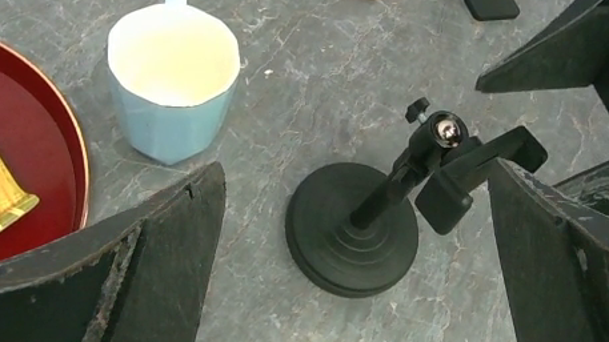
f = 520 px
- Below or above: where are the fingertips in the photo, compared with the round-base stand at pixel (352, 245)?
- Above.
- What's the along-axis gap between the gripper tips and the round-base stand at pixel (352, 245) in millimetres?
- 96 mm.
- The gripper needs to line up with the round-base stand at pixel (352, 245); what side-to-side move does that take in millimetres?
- Left by 6 mm.
